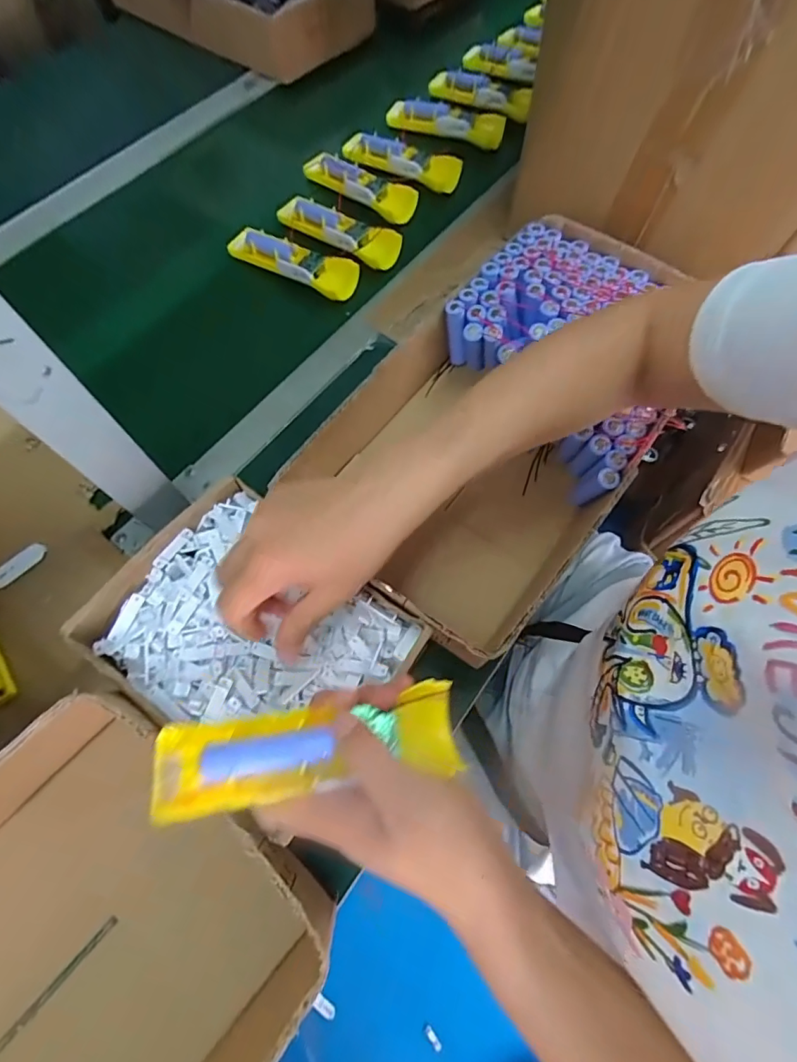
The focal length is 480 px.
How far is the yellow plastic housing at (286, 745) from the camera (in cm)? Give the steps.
Opposite edges: (152, 776), (452, 727)
Actual size ≈ 16.7 cm
Size in the image = √((452 − 152)² + (776 − 727)²) = 304 px
Distance = focal length × actual size ÷ size in the image = 480 × 16.7 ÷ 304 = 26.4 cm
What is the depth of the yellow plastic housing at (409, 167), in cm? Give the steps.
Opposite edges: (344, 144), (459, 180)
Actual size ≈ 15.8 cm
Size in the image = √((459 − 344)² + (180 − 144)²) = 121 px
Distance = focal length × actual size ÷ size in the image = 480 × 15.8 ÷ 121 = 62.7 cm
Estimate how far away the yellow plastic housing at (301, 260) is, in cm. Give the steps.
Opposite edges: (235, 235), (356, 287)
Actual size ≈ 15.2 cm
Size in the image = √((356 − 235)² + (287 − 235)²) = 132 px
Distance = focal length × actual size ÷ size in the image = 480 × 15.2 ÷ 132 = 55.3 cm
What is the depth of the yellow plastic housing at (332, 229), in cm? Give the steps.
Opposite edges: (278, 210), (399, 255)
Actual size ≈ 15.5 cm
Size in the image = √((399 − 278)² + (255 − 210)²) = 129 px
Distance = focal length × actual size ÷ size in the image = 480 × 15.5 ÷ 129 = 57.7 cm
